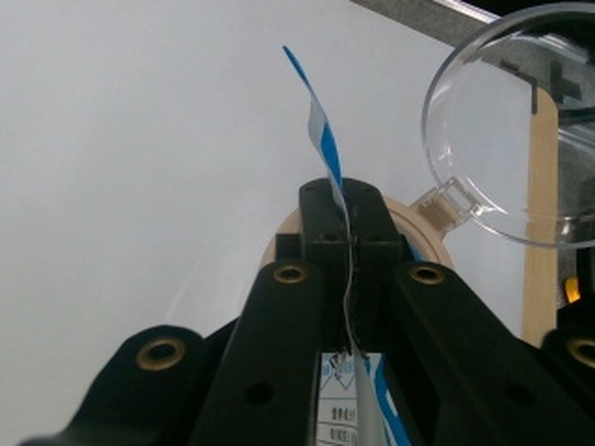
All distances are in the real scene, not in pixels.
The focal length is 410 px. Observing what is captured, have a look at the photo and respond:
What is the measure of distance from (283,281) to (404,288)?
0.023 metres

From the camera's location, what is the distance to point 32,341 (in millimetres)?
203

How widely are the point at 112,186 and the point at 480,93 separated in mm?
297

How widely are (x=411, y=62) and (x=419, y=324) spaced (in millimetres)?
315

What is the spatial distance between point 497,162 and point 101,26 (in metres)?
0.307

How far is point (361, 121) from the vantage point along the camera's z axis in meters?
0.300

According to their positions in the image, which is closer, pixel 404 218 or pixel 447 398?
pixel 447 398

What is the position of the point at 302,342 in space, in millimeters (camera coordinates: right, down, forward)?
(1, 18, 61)

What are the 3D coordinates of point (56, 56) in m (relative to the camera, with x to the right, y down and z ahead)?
(-0.154, -0.106, 0.260)

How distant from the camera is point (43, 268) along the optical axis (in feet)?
0.707

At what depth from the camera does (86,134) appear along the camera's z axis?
247 mm

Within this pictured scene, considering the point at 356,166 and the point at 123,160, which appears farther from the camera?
the point at 356,166

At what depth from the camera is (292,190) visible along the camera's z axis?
0.267 m

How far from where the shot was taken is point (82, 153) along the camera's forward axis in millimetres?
242

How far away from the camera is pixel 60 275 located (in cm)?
21.6

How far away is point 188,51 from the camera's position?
0.285 metres

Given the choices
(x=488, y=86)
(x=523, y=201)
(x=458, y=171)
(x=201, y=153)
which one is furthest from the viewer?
(x=488, y=86)
